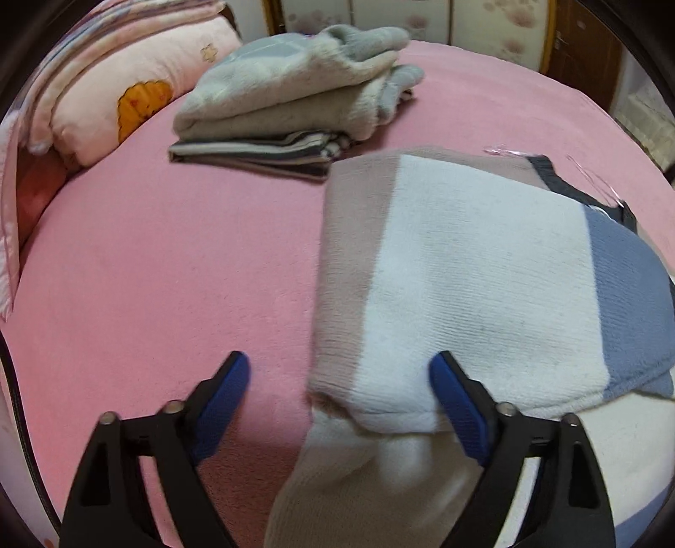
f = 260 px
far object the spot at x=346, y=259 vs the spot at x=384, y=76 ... The spot at x=384, y=76
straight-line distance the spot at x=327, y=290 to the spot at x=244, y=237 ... 2.6 inches
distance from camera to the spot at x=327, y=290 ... 4.5 inches
